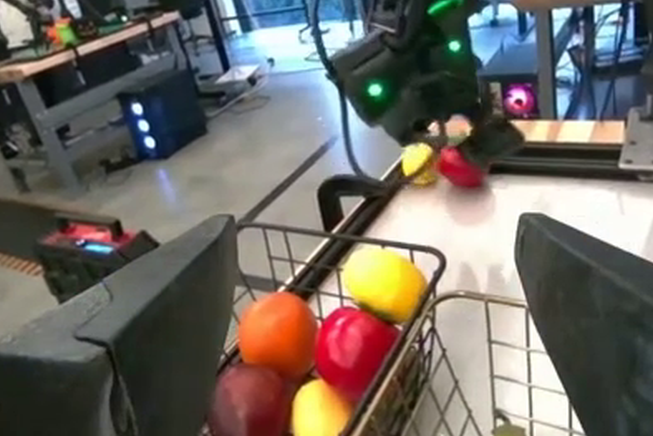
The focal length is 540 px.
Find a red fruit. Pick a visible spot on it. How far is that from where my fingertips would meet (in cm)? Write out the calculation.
Where the fingertips would meet: at (376, 241), depth ≈ 11.0 cm
Red fruit: at (357, 335), depth ≈ 39.5 cm
Forward = object depth − fingertip depth = 39.5 − 11.0 = 28.5 cm
Right of the fingertips ≈ 1.2 cm
Down from the fingertips ≈ 11.9 cm
Total distance = √(forward² + right² + down²) = √(28.5² + 1.2² + 11.9²) = 30.9 cm
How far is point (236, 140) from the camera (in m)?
3.655
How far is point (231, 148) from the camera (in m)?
3.539
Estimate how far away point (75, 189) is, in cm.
339.6
